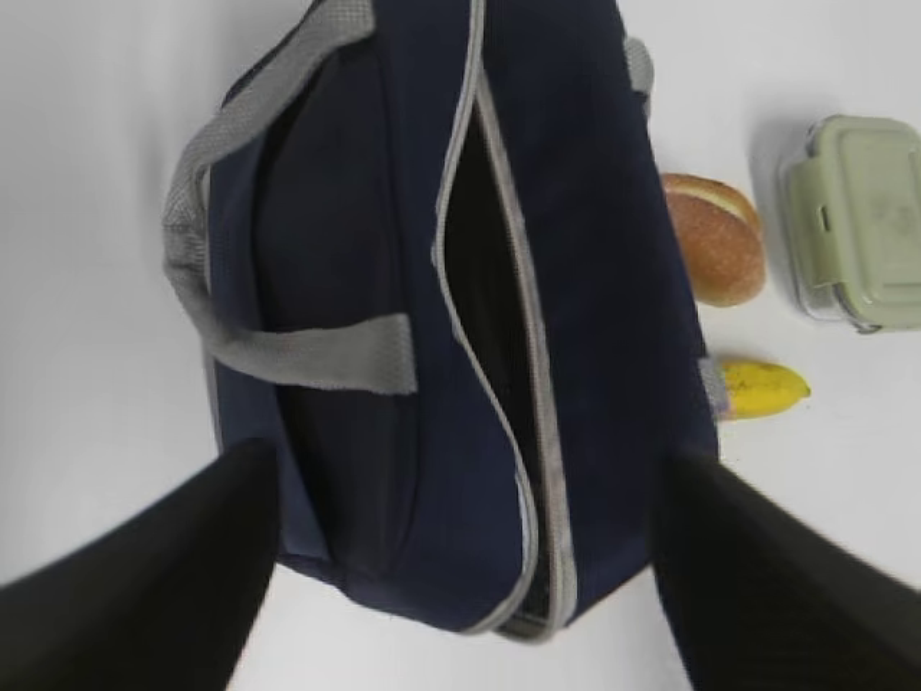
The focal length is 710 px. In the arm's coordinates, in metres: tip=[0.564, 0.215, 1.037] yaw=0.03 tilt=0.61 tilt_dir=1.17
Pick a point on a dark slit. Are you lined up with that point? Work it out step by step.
Dark slit: at (482, 275)
Spot straight below the gripper: (418, 493)
Error right in the picture ≈ 0.014 m
Error up in the picture ≈ 0.052 m
Picture right, in the arm's axes = (cos(yaw), sin(yaw)) = (cos(0.03), sin(0.03)) = (1.000, 0.030)
Picture up, in the arm's axes = (-sin(yaw), cos(yaw)) = (-0.030, 1.000)
Move = error right × picture right + error up × picture up = 0.014 × (1.000, 0.030) + 0.052 × (-0.030, 1.000) = (0.012, 0.052) m
New position = tip + move = (0.564, 0.215) + (0.012, 0.052) = (0.576, 0.267) m
Distance to move = √(0.012² + 0.052²) = 0.053 m
Lined up (within 0.02 m)? 0.053 ≥ 0.02, so no
